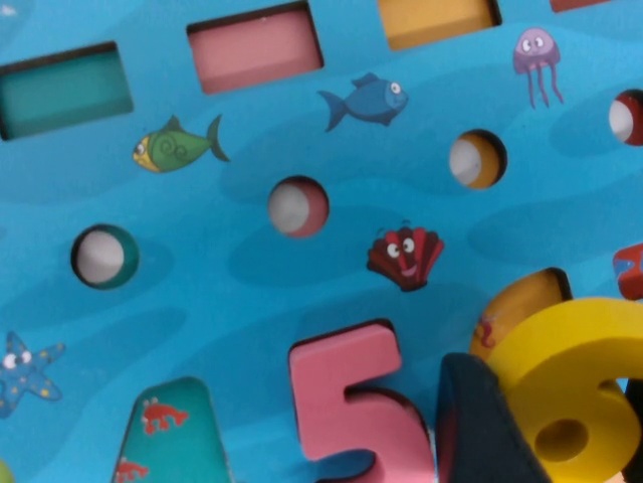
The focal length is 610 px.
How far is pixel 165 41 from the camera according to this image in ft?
0.391

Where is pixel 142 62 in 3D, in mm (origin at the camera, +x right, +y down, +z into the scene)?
(-35, -36, 119)

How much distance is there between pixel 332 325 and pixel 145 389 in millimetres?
39

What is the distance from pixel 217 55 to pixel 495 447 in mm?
89

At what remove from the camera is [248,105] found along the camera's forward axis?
0.121m

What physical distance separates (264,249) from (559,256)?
0.063 meters

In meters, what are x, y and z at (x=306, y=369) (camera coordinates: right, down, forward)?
(-0.003, 0.024, 0.119)

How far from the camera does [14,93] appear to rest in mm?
119

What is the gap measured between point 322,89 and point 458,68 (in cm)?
2.9

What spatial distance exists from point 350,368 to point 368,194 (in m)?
0.035

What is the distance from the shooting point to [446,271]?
127 millimetres

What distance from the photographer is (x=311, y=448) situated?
120 mm

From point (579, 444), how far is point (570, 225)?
0.151 feet

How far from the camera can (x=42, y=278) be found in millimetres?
116

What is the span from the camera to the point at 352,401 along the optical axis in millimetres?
121

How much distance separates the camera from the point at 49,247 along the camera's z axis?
0.382 ft

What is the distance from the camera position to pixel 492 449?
3.19 inches

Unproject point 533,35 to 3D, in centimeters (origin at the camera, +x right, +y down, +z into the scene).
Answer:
(4.4, -4.5, 13.0)
